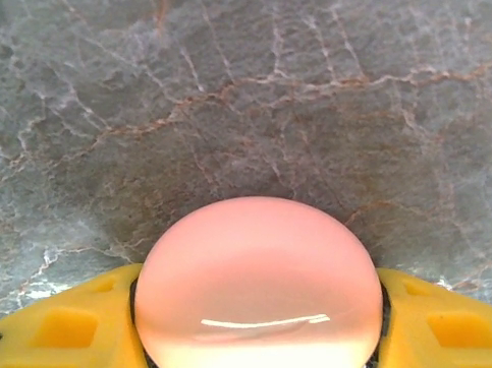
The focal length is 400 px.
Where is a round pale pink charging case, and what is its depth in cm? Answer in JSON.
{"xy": [259, 289], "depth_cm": 7.2}
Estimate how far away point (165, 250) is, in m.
0.076
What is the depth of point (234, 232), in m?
0.073
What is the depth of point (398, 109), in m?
0.072
